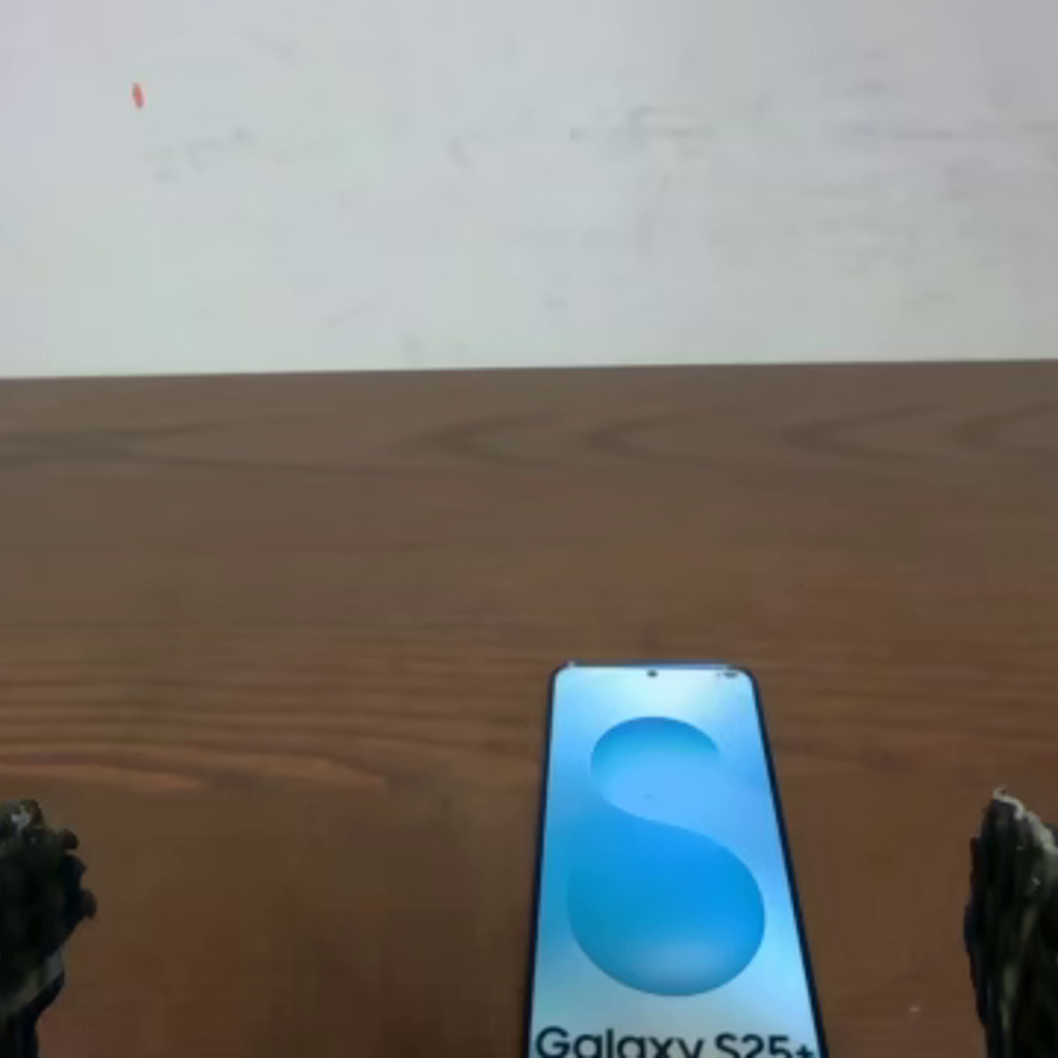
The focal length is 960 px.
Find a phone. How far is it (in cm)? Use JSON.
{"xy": [671, 956], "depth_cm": 25.4}
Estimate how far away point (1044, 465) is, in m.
0.497
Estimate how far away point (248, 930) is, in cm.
27.2
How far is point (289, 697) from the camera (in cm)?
35.4
